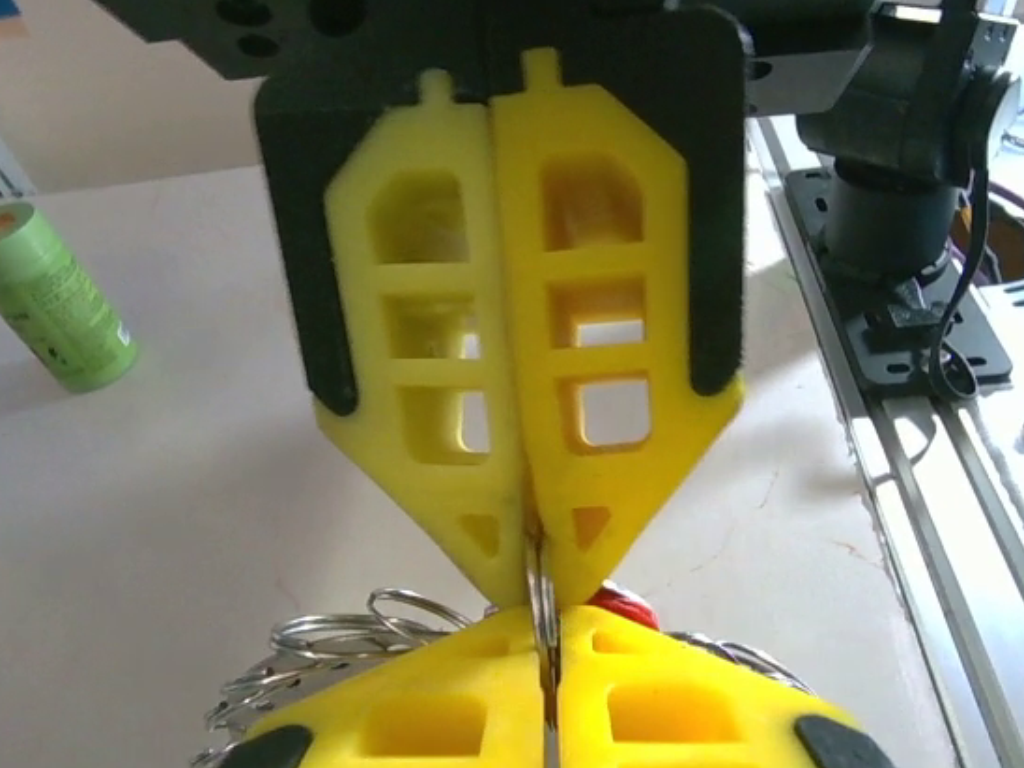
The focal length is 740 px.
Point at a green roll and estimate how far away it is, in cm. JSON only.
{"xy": [10, 253], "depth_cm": 38.5}
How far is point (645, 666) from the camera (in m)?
0.074
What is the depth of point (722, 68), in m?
0.072
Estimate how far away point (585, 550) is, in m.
0.090
